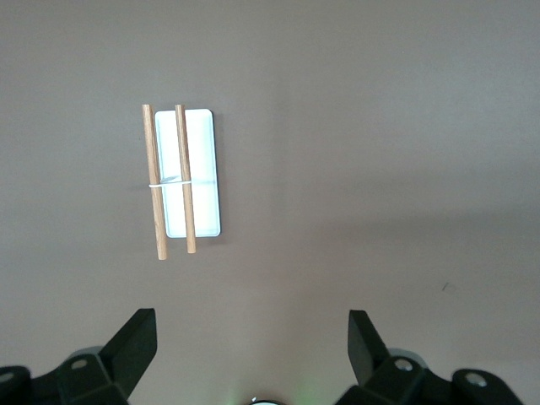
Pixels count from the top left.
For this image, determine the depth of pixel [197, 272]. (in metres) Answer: Looks like 0.660 metres.
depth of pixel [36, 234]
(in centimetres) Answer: Maybe 65.3 centimetres.
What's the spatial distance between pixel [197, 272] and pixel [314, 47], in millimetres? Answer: 481 millimetres or so.
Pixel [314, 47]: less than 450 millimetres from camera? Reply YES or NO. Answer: NO
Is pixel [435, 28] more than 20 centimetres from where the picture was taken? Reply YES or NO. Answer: YES
